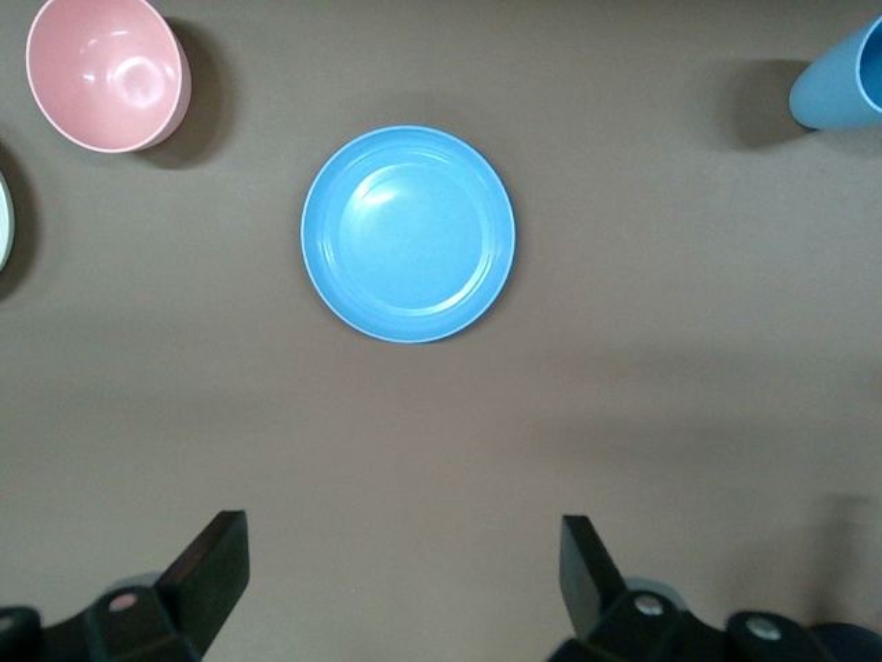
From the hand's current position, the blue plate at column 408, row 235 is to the left.
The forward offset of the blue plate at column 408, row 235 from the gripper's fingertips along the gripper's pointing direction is 0.36m.
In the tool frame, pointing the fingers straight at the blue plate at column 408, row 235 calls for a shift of 0.02m to the left and 0.11m up.
